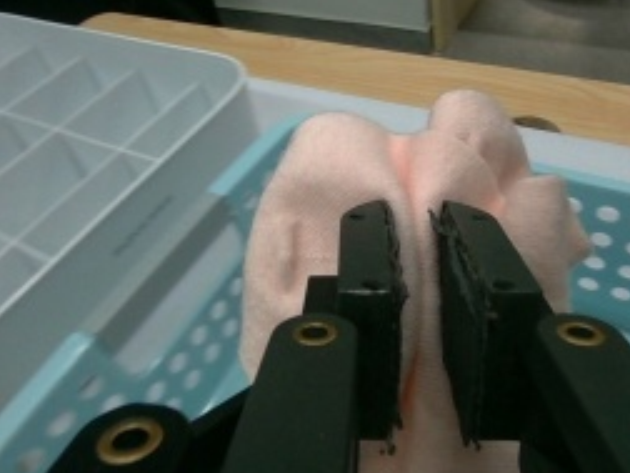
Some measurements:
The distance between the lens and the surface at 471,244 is 8.0 cm.
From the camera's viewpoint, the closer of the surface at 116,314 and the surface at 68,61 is the surface at 116,314.
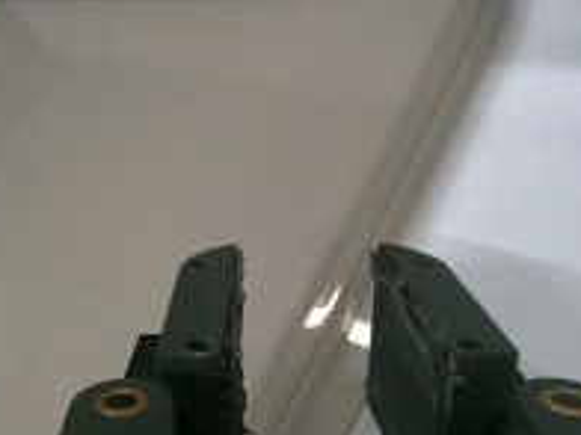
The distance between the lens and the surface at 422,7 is 16.0 cm.
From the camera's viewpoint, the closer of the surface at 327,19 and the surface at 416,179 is the surface at 416,179.
